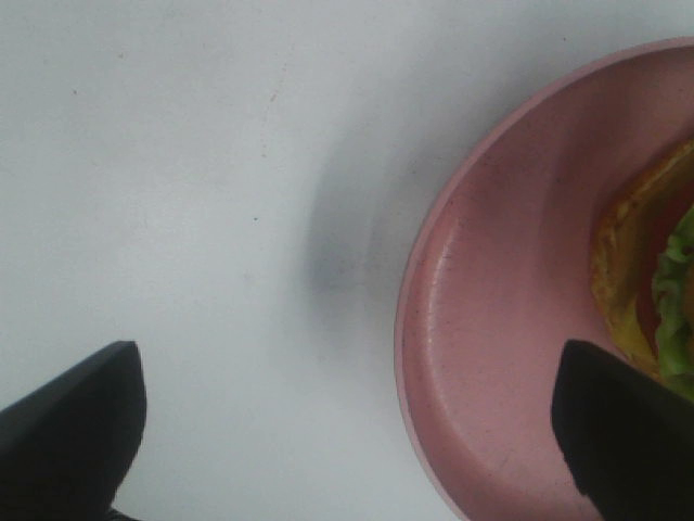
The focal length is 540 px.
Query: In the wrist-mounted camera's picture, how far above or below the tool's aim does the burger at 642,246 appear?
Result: Seen from the wrist camera, the burger at 642,246 sits off the gripper axis vertically, at 4 millimeters up.
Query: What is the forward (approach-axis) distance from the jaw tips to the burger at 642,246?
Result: Along the gripper's pointing direction, the burger at 642,246 lies ahead of the fingertips by 69 millimeters.
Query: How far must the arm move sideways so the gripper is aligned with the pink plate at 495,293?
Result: The arm's lateral step to align the jaws with the pink plate at 495,293 is 62 millimeters to the right.
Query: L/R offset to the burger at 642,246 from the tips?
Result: Compared with the fingertips, the burger at 642,246 sits off to the side by 101 millimeters to the right.
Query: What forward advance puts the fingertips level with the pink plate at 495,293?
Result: The forward distance from the fingertips along the gripper's axis to the pink plate at 495,293 is 98 millimeters.
